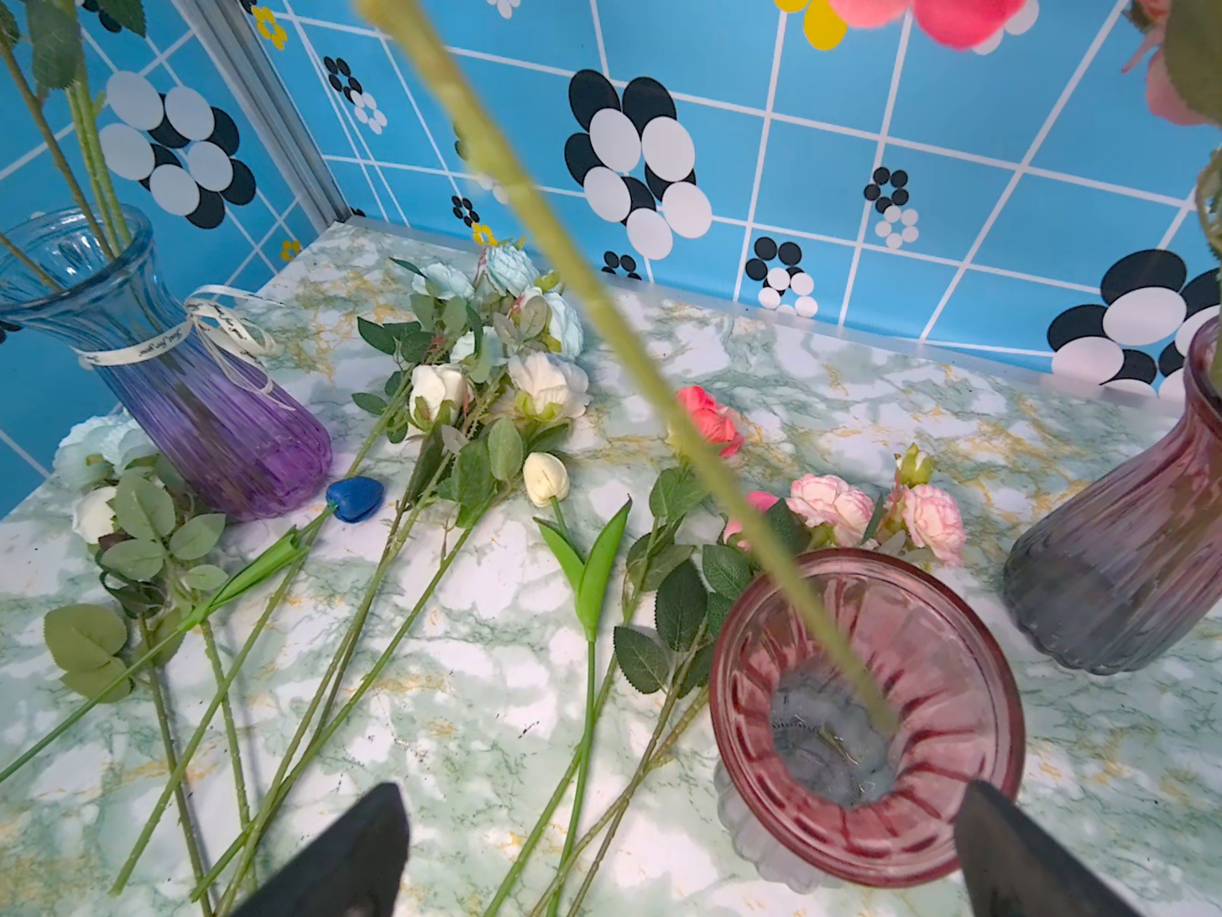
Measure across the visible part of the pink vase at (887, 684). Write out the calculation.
Real size ≈ 9.8 cm
Opposite edges: (768, 831), (958, 597)
Size in pixels = √((958 - 768)² + (831 - 597)²) = 301 px
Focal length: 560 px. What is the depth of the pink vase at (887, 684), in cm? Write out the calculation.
Depth = focal length · real size / size in pixels = 560 · 9.8 / 301 = 18.2 cm
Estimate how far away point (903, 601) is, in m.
0.209
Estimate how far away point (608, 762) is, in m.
0.376
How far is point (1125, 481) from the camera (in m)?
0.318
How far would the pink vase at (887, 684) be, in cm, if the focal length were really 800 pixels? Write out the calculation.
Depth = focal length · real size / size in pixels = 800 · 9.8 / 301 = 26.0 cm
